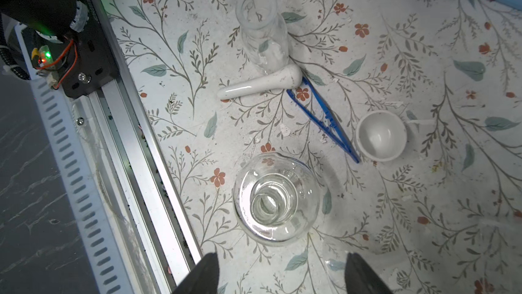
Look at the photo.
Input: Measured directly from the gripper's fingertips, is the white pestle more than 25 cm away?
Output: No.
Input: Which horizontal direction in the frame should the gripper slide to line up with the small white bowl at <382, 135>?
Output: Right.
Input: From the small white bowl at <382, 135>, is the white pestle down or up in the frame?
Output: Up.
